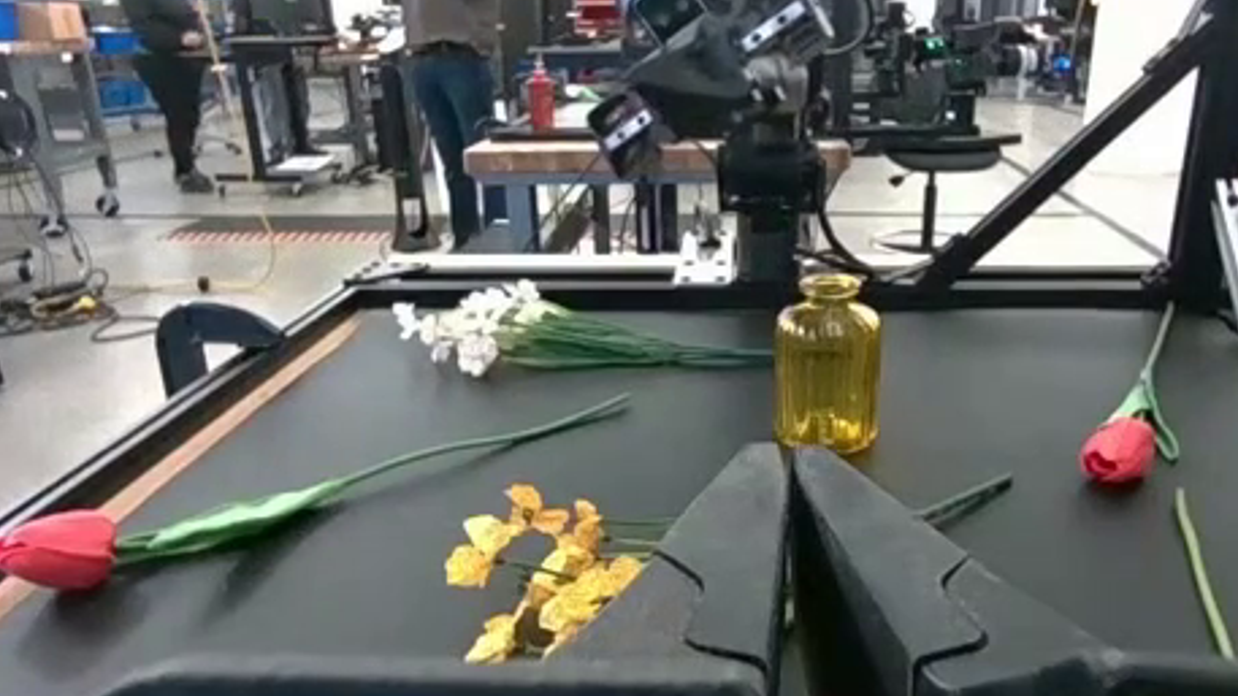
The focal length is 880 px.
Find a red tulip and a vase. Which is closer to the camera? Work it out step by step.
Red tulip: pixel (52, 551), depth ≈ 39.3 cm
Vase: pixel (830, 329), depth ≈ 50.0 cm
Depths: 39.3 < 50.0
Closer to the camera: red tulip
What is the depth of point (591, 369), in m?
0.652
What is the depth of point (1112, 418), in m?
0.539
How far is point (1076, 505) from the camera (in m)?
0.456
